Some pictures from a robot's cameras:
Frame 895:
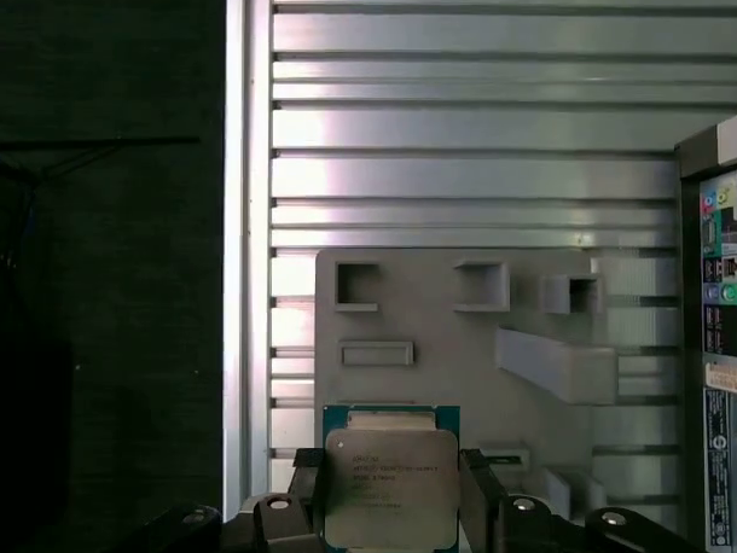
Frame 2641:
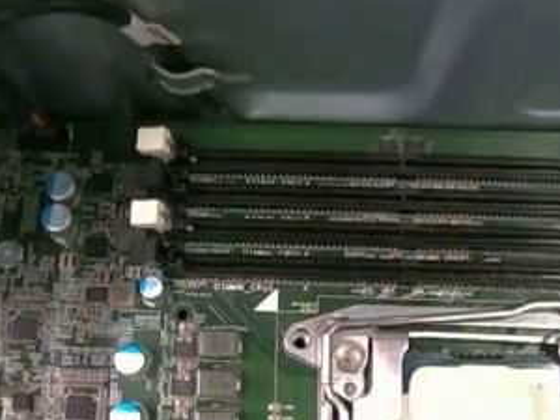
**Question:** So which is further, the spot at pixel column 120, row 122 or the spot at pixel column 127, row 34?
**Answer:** the spot at pixel column 120, row 122

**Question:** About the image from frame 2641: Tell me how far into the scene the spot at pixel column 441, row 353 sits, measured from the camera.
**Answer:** about 193 mm

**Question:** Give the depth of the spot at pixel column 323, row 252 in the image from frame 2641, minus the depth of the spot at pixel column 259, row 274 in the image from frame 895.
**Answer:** -176 mm

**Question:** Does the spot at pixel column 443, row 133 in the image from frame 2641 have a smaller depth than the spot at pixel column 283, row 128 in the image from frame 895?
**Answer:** yes

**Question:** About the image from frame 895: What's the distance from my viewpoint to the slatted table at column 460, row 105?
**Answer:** about 389 mm

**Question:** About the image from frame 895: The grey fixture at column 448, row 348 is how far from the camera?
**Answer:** about 375 mm

